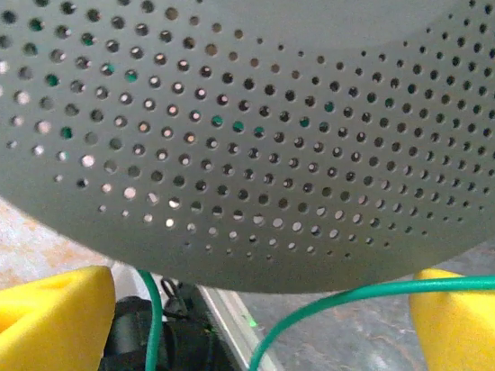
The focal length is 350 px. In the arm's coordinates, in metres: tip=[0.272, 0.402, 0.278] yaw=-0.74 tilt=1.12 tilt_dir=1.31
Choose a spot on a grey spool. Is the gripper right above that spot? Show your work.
Grey spool: at (227, 116)
Going straight down, the gripper lands at: (263, 284)
Gap right in the image ≈ 0.023 m, ignoring height (the point only appears left of the landing spot because of the viewpoint)
Gap up in the image ≈ 0.027 m
Image right, in the arm's axes = (cos(yaw), sin(yaw)) = (cos(-0.74), sin(-0.74)) = (0.738, -0.674)
Image up, in the arm's axes = (-sin(yaw), cos(yaw)) = (0.674, 0.738)
Move = gap right × image right + gap up × image up = 0.023 × (0.738, -0.674) + 0.027 × (0.674, 0.738) = (0.035, 0.004) m
Target = tip + move = (0.272, 0.402) + (0.035, 0.004) = (0.307, 0.406) m
Distance to move = √(0.035² + 0.004²) = 0.035 m
Lined up (within 0.02 m)? 0.035 ≥ 0.02, so no
